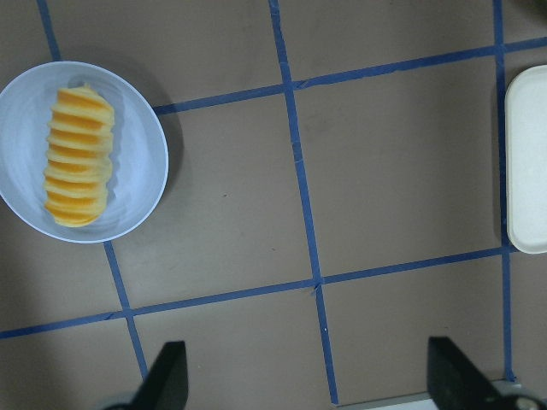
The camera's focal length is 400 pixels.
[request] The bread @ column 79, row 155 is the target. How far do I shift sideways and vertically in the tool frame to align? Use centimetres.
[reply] To line the gripper up with the bread @ column 79, row 155 in its own frame, it should move 21.9 centimetres left and 8.0 centimetres up.
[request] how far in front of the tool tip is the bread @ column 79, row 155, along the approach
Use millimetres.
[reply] The approach-axis offset between the TCP and the bread @ column 79, row 155 is 268 millimetres.
